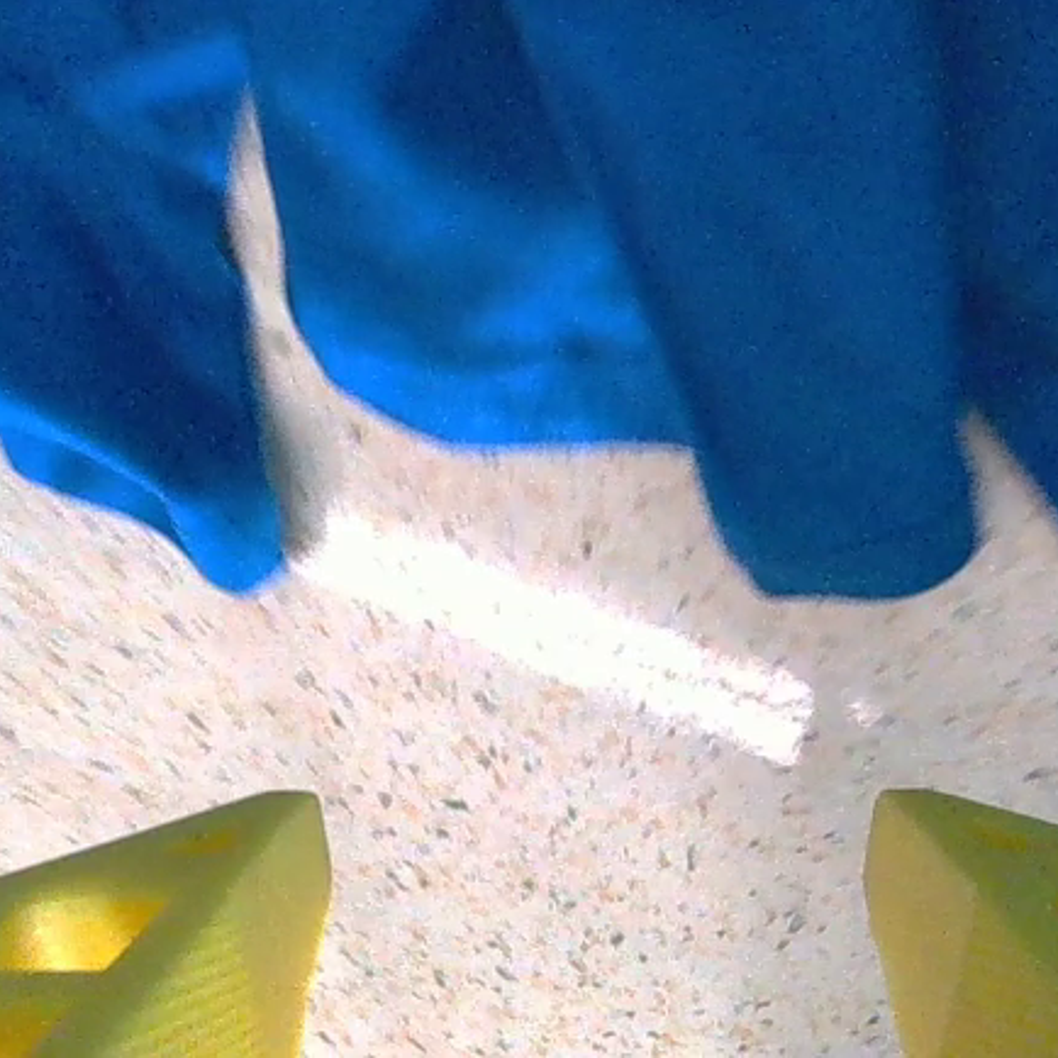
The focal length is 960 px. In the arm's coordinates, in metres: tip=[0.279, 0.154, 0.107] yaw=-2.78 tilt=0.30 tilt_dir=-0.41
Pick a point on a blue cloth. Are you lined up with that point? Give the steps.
Blue cloth: at (781, 179)
Where the gripper would land: (702, 532)
Error right in the image ≈ 0.014 m
Error up in the image ≈ 0.064 m
Image right, in the arm's axes = (cos(yaw), sin(yaw)) = (cos(-2.78), sin(-2.78)) = (-0.935, -0.354)
Image up, in the arm's axes = (-sin(yaw), cos(yaw)) = (0.354, -0.935)
Move = error right × image right + error up × image up = 0.014 × (-0.935, -0.354) + 0.064 × (0.354, -0.935) = (0.010, -0.065) m
Target = tip + move = (0.279, 0.154) + (0.010, -0.065) = (0.289, 0.089) m
Distance to move = √(0.010² + (-0.065)²) = 0.066 m
Lined up (within 0.02 m)? 0.066 ≥ 0.02, so no
